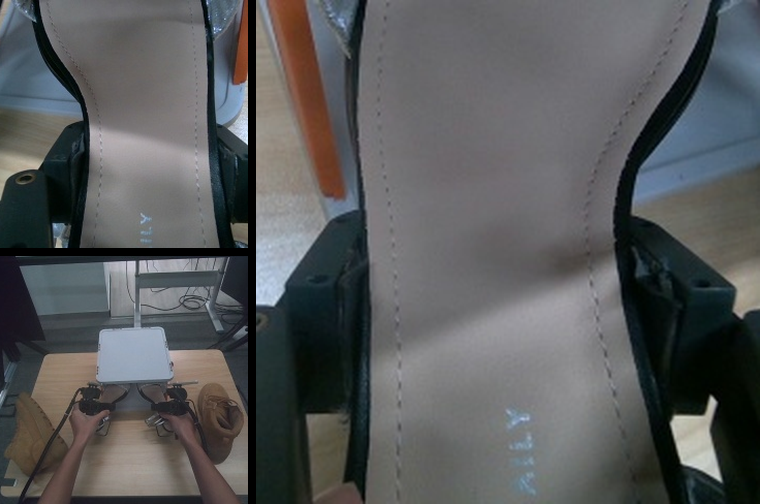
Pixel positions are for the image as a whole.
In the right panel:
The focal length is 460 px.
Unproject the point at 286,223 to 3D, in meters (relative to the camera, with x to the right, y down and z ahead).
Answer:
(-0.073, -0.009, 0.143)

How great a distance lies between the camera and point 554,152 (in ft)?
0.275

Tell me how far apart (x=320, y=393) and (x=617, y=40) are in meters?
0.086

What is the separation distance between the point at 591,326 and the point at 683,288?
0.016m

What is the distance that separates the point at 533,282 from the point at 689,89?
50 mm

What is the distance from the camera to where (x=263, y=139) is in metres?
0.147

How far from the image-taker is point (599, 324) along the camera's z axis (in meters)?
0.075

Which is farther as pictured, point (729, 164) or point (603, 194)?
point (729, 164)

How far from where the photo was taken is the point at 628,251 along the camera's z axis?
0.083m

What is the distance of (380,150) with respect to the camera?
8.2 cm

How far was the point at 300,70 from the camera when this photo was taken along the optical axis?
0.112 meters

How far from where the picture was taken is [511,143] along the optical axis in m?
0.084

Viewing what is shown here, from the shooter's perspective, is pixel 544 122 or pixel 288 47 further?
pixel 288 47

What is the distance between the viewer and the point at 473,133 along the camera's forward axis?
0.084 metres

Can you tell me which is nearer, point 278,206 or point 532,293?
point 532,293

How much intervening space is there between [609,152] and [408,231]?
0.039m

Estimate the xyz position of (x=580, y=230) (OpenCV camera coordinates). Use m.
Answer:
(0.012, -0.004, 0.081)

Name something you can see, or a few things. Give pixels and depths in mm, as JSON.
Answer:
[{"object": "sole", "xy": [490, 158], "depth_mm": 83}]
